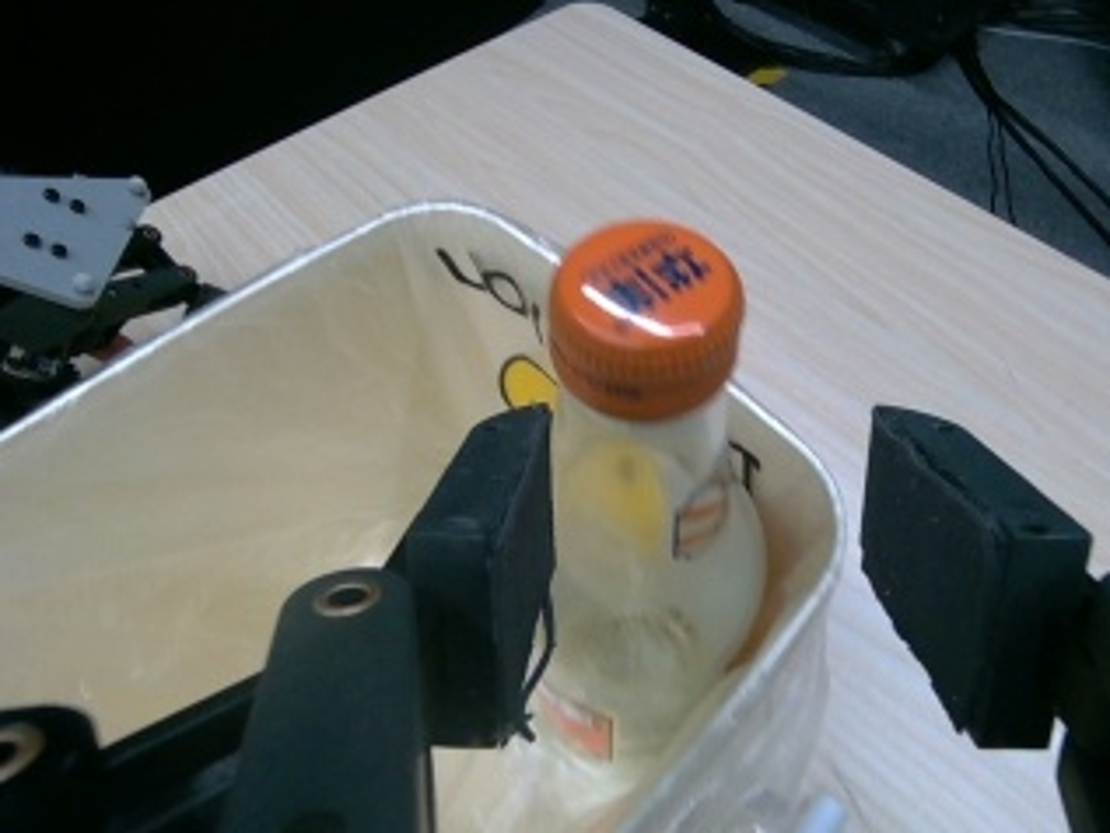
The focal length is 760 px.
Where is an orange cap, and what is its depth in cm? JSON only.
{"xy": [646, 285], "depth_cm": 12.3}
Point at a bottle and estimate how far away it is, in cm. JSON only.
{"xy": [625, 362], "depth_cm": 11.8}
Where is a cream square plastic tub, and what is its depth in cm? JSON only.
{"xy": [225, 474], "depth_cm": 22.0}
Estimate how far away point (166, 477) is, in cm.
20.5
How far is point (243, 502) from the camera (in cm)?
23.1
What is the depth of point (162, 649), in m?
0.206
